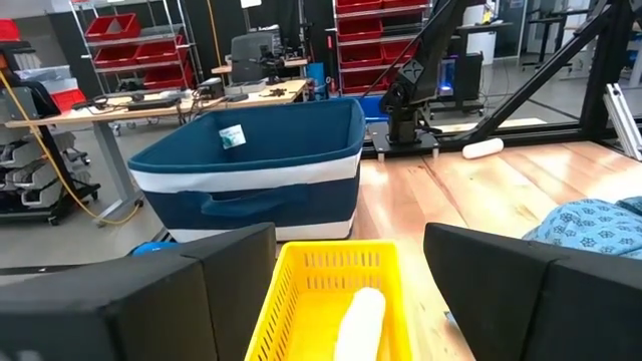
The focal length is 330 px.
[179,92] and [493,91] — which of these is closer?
[179,92]

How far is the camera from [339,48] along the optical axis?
357.0 cm

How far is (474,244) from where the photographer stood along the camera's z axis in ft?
0.25

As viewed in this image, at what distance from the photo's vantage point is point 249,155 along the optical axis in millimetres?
633

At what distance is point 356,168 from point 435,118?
3286 millimetres

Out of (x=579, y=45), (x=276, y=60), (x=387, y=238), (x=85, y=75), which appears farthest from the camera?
(x=85, y=75)

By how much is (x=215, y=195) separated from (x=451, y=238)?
1.044 feet

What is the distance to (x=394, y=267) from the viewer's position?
0.29m

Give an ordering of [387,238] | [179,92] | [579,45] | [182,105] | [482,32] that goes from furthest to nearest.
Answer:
[482,32]
[179,92]
[182,105]
[579,45]
[387,238]

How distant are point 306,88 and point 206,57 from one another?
7.803 feet

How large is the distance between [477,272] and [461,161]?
1.920 feet

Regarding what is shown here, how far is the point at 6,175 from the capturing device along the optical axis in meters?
2.17

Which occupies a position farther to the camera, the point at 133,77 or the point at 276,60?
the point at 133,77

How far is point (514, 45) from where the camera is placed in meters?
3.97

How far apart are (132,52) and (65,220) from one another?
2.30 m

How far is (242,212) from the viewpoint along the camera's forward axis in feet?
1.18

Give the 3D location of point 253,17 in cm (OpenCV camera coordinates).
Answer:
(-81.0, -191.1, 371.8)

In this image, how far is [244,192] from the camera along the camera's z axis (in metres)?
0.36

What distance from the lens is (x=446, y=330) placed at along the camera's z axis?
0.29m

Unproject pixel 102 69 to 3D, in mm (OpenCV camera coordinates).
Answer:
(-2553, -1316, 3716)

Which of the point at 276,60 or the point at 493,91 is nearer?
the point at 276,60

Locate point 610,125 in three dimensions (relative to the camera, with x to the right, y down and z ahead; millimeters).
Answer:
(553, -111, 620)

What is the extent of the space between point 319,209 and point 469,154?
37.5 centimetres
